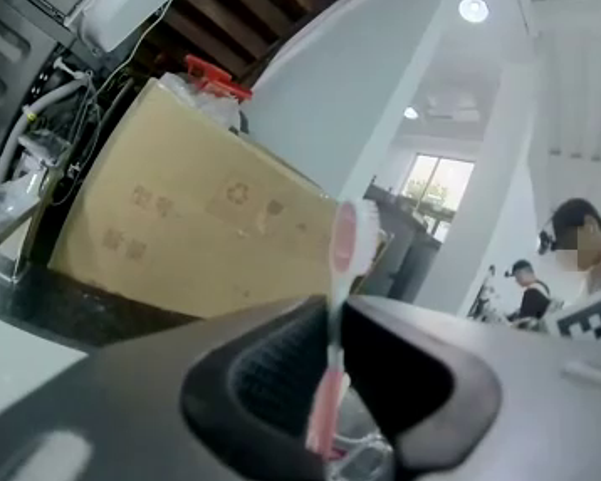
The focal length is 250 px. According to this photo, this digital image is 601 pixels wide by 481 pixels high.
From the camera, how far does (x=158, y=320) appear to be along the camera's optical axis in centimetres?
36.0

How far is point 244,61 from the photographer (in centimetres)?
174.2

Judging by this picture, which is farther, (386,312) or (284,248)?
(284,248)

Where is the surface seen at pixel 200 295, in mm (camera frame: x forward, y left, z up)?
(409, 159, -92)

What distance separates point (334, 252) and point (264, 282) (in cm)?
35.3

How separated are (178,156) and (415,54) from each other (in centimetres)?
90.4

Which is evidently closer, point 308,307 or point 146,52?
point 308,307

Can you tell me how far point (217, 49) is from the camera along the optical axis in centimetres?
160.6

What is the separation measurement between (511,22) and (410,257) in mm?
1630

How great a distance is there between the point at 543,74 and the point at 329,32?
1659 millimetres

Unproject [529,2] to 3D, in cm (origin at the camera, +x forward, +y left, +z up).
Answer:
(69.4, -137.3, 132.1)

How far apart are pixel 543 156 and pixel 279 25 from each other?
328.2 cm

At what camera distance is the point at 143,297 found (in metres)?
0.369

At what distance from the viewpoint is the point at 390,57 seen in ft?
2.589

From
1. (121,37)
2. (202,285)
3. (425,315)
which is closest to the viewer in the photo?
(425,315)

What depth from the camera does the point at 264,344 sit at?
8.2 cm

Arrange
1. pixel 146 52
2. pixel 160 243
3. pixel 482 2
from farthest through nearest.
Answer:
pixel 146 52, pixel 482 2, pixel 160 243

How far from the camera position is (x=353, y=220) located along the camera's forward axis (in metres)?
0.106

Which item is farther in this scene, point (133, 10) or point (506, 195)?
point (506, 195)

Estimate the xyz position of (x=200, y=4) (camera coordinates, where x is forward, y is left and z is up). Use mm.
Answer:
(1228, 771, 1593)

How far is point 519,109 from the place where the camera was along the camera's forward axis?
107.7 cm

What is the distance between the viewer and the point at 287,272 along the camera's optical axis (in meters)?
0.460

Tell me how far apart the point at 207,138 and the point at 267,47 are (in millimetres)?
1865
